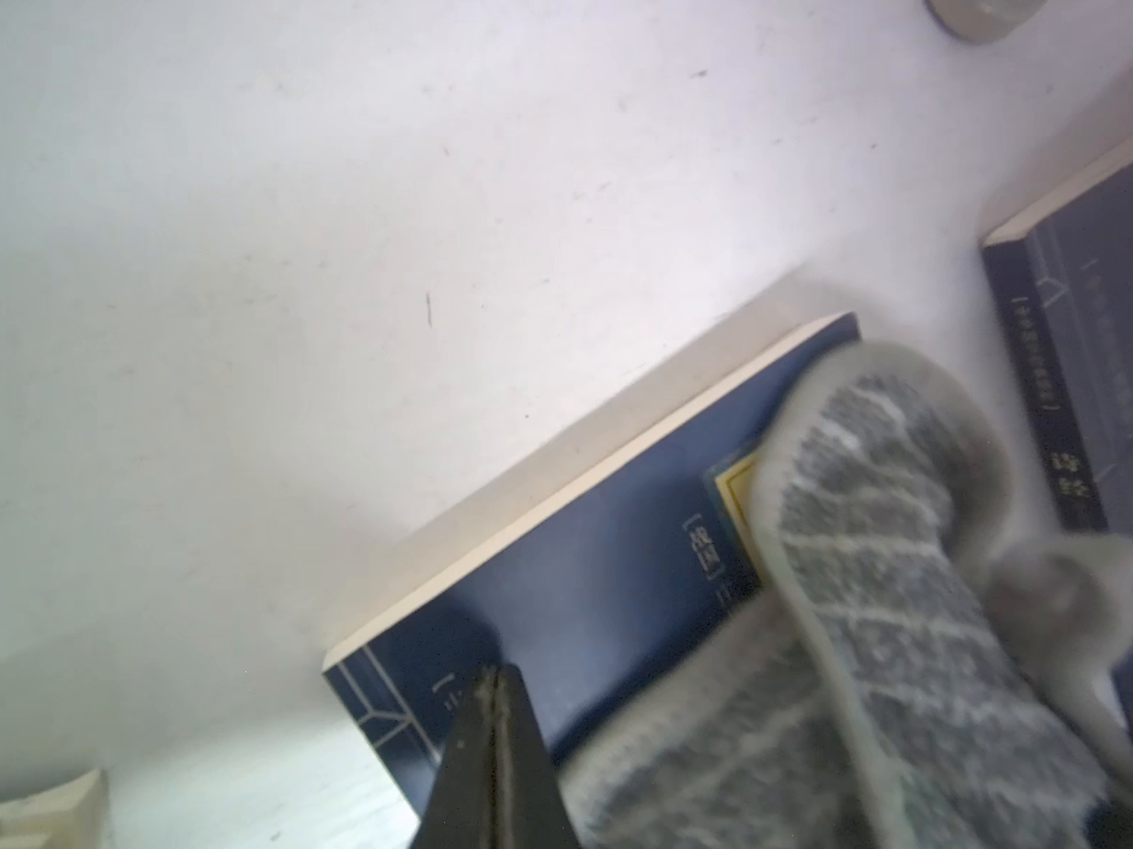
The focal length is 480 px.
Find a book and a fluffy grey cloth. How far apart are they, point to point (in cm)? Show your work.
Book: at (597, 588), depth ≈ 9.8 cm
Fluffy grey cloth: at (875, 712), depth ≈ 9.5 cm
Offset in the image plane ≈ 6.0 cm
Depth offset = 9.8 - 9.5 = 0.3 cm
Straight-line distance = √(offset in the image plane² + depth offset²) = √(6.0² + 0.3²) = 6.0 cm
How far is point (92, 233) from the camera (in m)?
0.079
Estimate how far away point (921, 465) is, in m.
0.109
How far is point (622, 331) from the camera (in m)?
0.099
